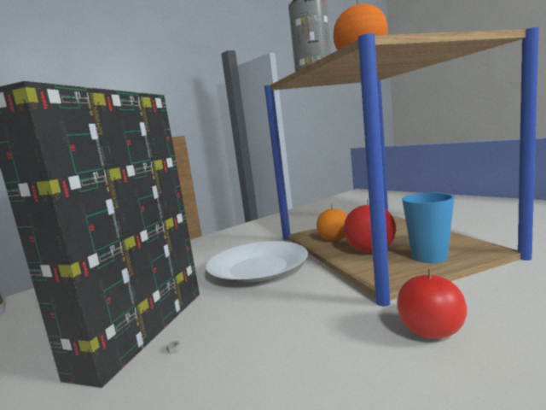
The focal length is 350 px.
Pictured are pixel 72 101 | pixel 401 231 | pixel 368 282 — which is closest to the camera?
pixel 72 101

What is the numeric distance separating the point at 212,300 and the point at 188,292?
3.5 cm

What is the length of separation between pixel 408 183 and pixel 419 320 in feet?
2.46

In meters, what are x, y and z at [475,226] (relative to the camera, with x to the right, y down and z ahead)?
(0.378, 0.041, 0.655)

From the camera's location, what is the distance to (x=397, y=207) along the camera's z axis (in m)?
0.87

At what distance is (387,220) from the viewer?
0.54m

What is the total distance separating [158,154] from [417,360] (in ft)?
1.19

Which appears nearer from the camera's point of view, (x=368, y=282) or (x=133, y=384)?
(x=133, y=384)

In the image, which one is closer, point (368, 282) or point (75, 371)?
point (75, 371)

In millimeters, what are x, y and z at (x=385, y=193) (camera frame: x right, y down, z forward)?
(248, -25, 775)

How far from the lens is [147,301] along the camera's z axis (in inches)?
15.84

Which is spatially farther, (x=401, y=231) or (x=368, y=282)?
(x=401, y=231)

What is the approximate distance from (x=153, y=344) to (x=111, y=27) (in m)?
2.64

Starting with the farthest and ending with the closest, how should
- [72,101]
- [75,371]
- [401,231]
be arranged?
1. [401,231]
2. [75,371]
3. [72,101]

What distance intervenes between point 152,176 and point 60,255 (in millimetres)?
144

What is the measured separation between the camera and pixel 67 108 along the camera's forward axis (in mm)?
315

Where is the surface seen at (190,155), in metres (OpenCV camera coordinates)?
(-0.662, -0.395, 2.824)

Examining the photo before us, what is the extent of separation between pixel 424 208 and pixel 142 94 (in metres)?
0.39

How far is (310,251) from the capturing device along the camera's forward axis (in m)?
0.61

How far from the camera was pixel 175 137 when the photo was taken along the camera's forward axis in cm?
154.6

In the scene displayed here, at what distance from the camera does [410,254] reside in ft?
1.76

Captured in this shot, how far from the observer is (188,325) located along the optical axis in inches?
17.01

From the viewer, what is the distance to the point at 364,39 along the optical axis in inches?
14.12
